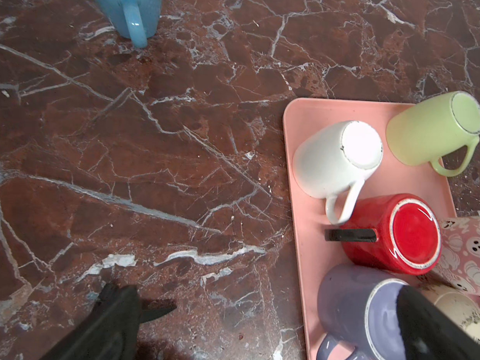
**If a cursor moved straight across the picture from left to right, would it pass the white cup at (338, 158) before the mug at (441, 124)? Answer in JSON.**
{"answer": "yes"}

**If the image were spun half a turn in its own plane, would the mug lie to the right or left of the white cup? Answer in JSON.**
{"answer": "left"}

